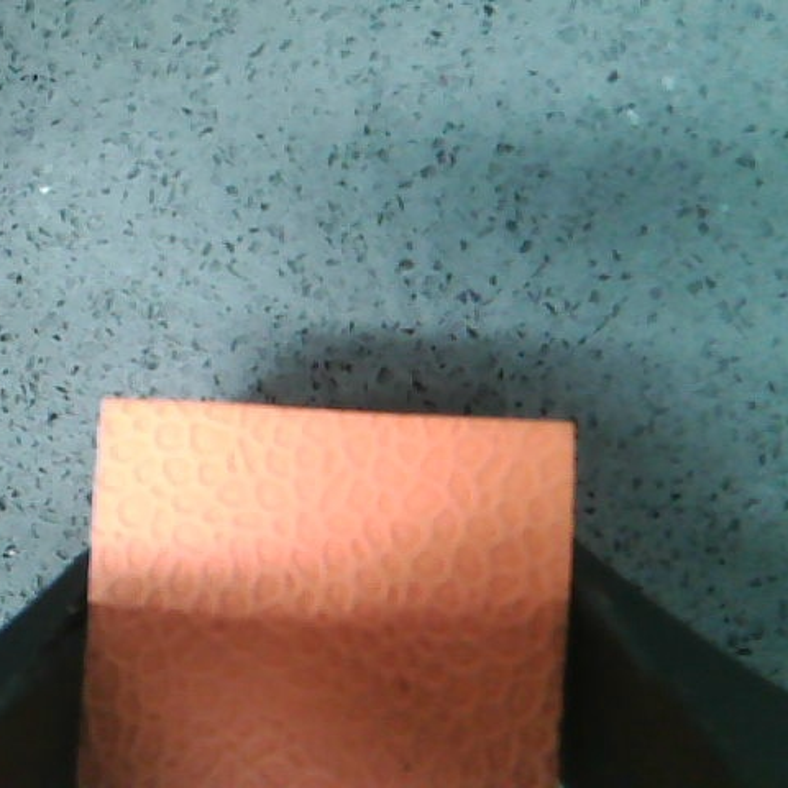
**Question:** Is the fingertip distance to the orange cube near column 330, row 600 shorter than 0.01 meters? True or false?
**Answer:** false

